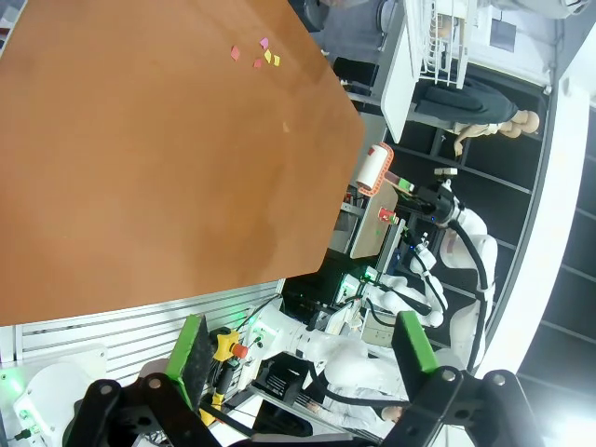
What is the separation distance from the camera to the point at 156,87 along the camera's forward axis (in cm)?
37.9

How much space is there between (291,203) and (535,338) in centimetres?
346.2

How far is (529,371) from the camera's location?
112.57 inches

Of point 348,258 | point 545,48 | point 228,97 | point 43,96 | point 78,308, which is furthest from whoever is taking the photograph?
point 545,48

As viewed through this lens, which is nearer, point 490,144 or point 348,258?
point 348,258

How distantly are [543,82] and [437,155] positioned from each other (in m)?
1.610

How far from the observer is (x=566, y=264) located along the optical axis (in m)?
2.735

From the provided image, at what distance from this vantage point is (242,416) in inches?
44.21

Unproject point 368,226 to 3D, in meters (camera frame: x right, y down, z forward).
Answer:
(0.436, -0.011, 2.060)

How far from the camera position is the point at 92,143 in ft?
1.071

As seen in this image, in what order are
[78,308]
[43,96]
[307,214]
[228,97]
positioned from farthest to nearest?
[307,214] → [228,97] → [78,308] → [43,96]

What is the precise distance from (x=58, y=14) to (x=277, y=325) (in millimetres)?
1030

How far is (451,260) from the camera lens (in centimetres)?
93.0

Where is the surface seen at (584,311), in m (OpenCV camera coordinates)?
(3.129, 0.906, 2.642)

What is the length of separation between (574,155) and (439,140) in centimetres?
153.4

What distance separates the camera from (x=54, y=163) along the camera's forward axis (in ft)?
0.946

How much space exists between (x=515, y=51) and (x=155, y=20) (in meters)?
4.043

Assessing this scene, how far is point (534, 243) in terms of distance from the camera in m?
2.805

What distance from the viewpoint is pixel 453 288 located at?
3405 millimetres

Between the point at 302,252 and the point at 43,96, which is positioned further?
the point at 302,252

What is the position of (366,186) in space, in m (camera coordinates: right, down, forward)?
(0.165, -0.100, 0.795)

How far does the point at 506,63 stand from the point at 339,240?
283.9 cm

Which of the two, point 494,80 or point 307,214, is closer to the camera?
point 307,214
